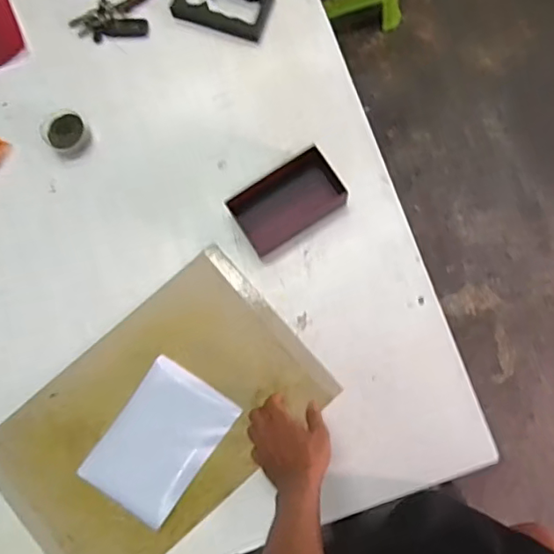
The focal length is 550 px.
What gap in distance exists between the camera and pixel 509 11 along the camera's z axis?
1.65 meters

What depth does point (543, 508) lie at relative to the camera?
1.34 meters

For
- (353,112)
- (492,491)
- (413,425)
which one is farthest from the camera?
(492,491)

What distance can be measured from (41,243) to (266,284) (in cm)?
34.7

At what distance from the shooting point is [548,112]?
1.58 meters

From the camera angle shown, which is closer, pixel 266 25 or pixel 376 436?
pixel 376 436

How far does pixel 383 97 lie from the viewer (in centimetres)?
160.5

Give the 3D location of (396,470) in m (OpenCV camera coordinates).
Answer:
(0.165, 0.267, 0.754)

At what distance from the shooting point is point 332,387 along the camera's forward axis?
0.78m

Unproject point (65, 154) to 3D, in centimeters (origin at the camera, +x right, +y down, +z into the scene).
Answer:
(-32.4, -18.9, 87.2)

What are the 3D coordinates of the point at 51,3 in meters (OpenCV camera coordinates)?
(-0.363, -0.441, 0.916)

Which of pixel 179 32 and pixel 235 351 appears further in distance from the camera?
pixel 179 32

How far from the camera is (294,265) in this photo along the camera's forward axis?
814 millimetres

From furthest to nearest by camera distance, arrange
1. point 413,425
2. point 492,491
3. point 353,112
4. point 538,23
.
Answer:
point 538,23
point 492,491
point 353,112
point 413,425

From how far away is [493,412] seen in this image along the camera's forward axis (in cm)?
141.6

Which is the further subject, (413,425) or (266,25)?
(266,25)

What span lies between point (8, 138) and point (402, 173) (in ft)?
3.33

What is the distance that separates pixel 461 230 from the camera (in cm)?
149.1

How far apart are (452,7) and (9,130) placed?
1.44 meters

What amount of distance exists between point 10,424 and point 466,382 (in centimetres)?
64.8

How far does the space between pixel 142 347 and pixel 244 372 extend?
0.15 metres

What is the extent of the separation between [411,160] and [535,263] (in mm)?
443

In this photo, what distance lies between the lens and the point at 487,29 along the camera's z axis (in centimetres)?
167.6
